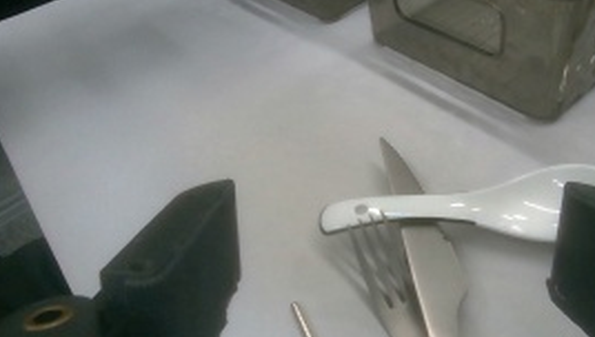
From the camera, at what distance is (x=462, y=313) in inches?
7.65

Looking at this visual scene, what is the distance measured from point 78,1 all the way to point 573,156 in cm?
48.2

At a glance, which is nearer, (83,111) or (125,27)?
(83,111)

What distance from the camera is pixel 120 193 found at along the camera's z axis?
0.968 feet

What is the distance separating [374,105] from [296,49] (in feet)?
0.31

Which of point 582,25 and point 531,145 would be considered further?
point 531,145

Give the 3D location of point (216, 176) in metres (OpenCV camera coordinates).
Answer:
(-0.046, 0.005, 0.287)

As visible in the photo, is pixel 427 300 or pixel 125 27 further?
pixel 125 27

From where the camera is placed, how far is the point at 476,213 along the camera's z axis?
208 mm

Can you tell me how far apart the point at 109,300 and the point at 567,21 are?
0.22m

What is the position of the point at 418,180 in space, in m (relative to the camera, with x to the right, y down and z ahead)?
(0.065, 0.006, 0.251)

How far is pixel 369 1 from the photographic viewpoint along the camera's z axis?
328 millimetres

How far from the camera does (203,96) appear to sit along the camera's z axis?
0.35 m

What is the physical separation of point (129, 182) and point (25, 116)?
135 millimetres

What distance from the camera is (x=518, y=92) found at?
0.26 meters

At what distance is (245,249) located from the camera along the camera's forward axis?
0.803ft

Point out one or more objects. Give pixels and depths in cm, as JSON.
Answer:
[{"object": "knife", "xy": [431, 278], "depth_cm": 19.4}, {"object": "white spoon", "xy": [471, 209], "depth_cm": 21.0}, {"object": "fork", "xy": [389, 295], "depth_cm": 20.4}]

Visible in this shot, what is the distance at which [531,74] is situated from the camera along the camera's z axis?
0.24m
